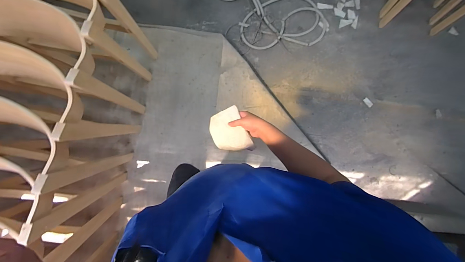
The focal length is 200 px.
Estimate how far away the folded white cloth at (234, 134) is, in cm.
63.1
